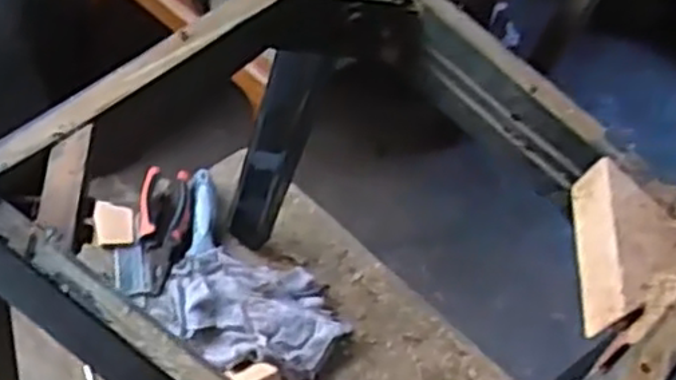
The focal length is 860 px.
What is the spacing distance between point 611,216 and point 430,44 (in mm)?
186

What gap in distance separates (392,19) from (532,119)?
0.129 meters

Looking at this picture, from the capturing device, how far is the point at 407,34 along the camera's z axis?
0.697 metres

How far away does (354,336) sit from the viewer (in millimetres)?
981

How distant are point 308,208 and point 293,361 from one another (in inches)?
8.90

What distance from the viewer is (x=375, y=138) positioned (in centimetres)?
174.9

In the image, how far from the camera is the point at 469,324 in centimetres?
164.6

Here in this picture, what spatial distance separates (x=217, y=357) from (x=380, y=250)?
2.999 feet

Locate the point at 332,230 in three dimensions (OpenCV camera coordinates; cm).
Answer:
(-0.9, 5.0, 106.2)

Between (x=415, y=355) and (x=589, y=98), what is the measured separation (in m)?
1.472

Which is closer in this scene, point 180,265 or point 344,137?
point 180,265

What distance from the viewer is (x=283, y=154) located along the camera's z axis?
2.867 feet

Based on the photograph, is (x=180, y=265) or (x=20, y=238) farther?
(x=180, y=265)

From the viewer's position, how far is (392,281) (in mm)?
1042

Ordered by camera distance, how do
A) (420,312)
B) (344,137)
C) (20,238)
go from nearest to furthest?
(20,238), (420,312), (344,137)

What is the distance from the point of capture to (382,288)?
1.032m

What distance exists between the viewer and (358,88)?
1746 millimetres

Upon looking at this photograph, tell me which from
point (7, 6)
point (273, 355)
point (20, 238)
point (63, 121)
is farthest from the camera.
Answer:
point (7, 6)

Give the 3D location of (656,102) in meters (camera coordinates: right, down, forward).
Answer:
(0.744, -0.207, 2.270)

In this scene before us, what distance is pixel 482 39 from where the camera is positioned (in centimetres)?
66.6

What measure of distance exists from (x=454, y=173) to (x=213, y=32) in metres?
1.082

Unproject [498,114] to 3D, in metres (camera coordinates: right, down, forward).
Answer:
(0.116, -0.056, 0.683)

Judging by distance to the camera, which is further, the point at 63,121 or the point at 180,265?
the point at 180,265
